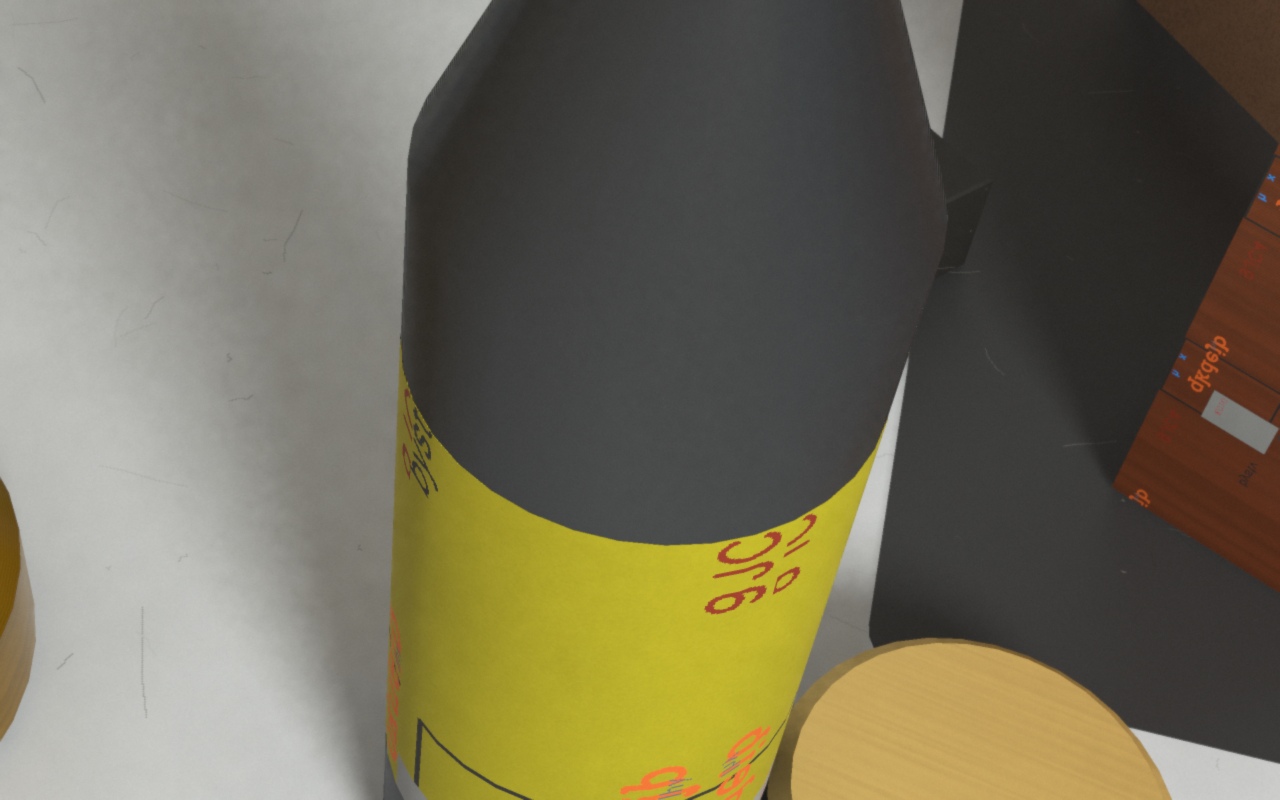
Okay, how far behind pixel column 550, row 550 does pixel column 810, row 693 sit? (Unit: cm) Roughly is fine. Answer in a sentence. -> How much farther pixel column 810, row 693 is than pixel column 550, row 550 from the camera: 12cm.
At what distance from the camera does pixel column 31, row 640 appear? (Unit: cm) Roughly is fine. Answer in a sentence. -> From the look of it, pixel column 31, row 640 is 41cm from the camera.
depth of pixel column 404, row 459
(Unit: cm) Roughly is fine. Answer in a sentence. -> The camera sees pixel column 404, row 459 at a depth of 29cm.
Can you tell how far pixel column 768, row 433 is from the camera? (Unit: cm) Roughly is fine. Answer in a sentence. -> The distance from the camera to pixel column 768, row 433 is 25cm.
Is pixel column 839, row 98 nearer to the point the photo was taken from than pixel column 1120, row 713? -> Yes
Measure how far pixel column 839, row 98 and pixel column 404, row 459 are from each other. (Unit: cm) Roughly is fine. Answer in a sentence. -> In the real scene, pixel column 839, row 98 and pixel column 404, row 459 are separated by 10cm, point to point.
